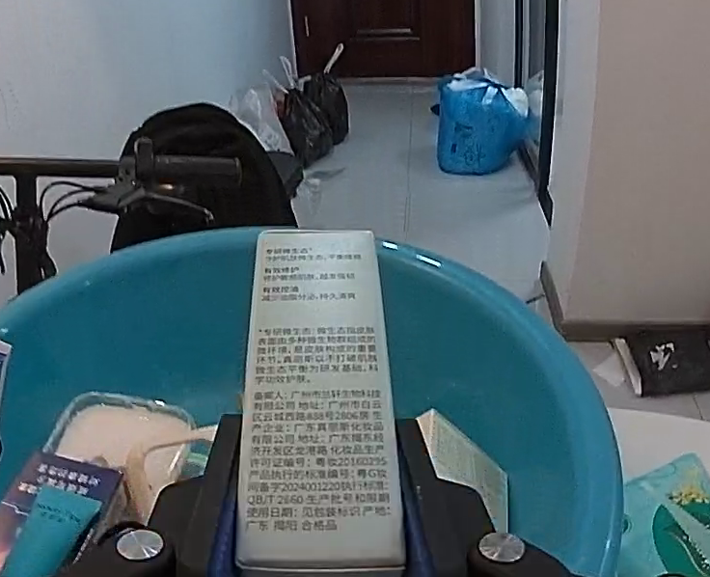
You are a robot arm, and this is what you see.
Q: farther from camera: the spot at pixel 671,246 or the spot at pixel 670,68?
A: the spot at pixel 671,246
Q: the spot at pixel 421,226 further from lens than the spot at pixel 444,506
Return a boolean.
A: true
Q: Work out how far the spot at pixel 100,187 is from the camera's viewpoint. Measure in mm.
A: about 596 mm
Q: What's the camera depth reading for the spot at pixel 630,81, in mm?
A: about 1163 mm
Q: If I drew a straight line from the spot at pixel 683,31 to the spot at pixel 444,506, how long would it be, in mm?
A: about 1359 mm
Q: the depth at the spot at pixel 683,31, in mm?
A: about 1077 mm
